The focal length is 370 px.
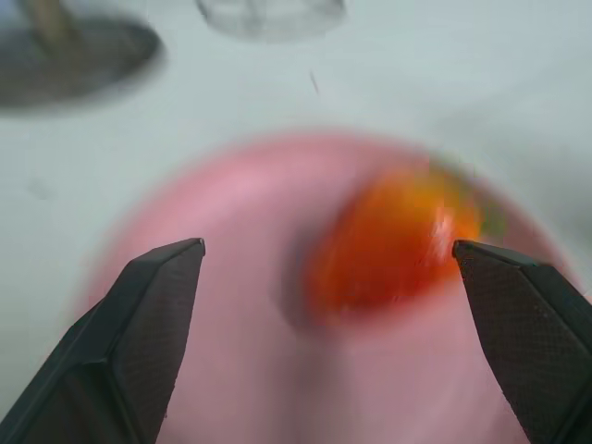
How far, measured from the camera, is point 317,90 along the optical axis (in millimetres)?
295

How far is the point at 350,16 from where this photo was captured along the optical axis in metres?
0.39

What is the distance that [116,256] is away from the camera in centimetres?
15.9

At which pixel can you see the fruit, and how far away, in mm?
(394,246), 147 mm

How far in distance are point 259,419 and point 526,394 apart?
9.5 cm

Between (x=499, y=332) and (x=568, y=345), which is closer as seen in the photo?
(x=568, y=345)

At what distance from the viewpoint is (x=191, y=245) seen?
95 mm

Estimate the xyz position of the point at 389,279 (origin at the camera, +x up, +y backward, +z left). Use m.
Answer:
(-0.023, -0.148, -0.038)

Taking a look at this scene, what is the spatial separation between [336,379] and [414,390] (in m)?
0.03

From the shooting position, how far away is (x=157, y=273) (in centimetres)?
7.2

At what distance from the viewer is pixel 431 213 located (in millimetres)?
140

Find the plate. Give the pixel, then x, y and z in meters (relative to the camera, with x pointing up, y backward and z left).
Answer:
[232, 232], at (-0.005, -0.190, 0.033)

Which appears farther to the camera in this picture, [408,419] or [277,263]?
[277,263]

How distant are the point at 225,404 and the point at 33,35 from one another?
363 millimetres

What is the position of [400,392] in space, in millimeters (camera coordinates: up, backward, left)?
(-66, -141, -40)

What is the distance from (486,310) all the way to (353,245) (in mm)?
70

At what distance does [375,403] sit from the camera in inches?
5.45

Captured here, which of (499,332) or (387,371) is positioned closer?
(499,332)

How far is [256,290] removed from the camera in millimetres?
169
